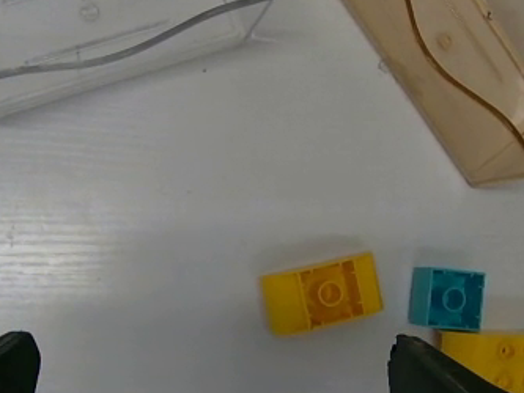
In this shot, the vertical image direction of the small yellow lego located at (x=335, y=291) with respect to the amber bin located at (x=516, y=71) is down.
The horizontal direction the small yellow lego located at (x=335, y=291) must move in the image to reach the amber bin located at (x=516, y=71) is right.
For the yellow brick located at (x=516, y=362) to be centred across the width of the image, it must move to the left.
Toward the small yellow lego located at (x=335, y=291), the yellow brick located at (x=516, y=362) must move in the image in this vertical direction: up.
